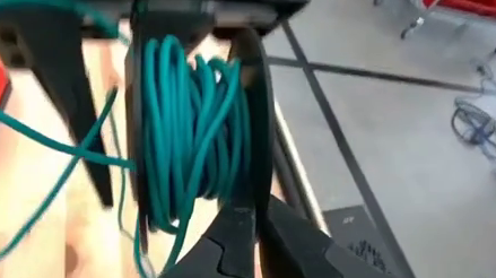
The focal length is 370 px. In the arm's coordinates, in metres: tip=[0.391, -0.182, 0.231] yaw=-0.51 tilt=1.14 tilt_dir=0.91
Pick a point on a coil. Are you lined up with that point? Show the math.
Coil: at (186, 132)
Going straight down, the gripper lands at: (257, 207)
Error right in the picture ≈ -0.025 m
Error up in the picture ≈ 0.017 m
Picture right, in the arm's axes = (cos(yaw), sin(yaw)) = (cos(-0.51), sin(-0.51)) = (0.873, -0.488)
Picture up, in the arm's axes = (-sin(yaw), cos(yaw)) = (0.488, 0.873)
Move = error right × picture right + error up × picture up = -0.025 × (0.873, -0.488) + 0.017 × (0.488, 0.873) = (-0.014, 0.027) m
New position = tip + move = (0.391, -0.182) + (-0.014, 0.027) = (0.377, -0.155) m
Length of the move = √((-0.014)² + 0.027²) = 0.030 m
Lined up (within 0.02 m)? 0.030 ≥ 0.02, so no
